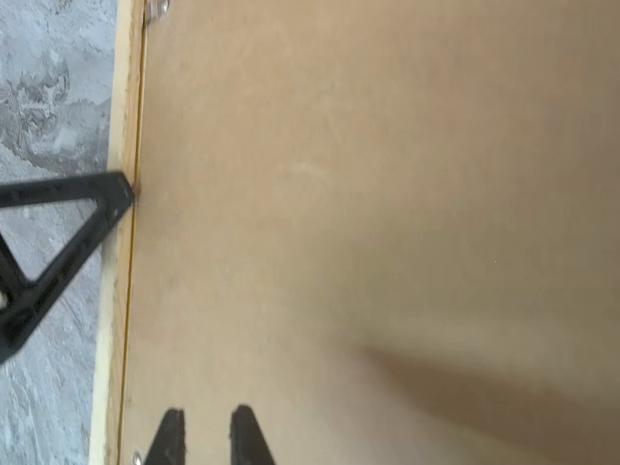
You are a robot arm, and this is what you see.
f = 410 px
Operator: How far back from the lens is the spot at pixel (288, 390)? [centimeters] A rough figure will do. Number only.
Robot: 14
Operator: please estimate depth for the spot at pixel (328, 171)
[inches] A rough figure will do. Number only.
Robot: 5
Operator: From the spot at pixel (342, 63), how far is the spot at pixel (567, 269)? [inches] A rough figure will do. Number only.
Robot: 3
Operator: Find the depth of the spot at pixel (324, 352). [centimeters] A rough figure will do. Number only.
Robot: 13
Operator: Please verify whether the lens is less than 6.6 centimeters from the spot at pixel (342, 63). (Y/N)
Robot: N
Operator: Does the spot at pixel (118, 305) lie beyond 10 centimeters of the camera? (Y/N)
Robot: Y
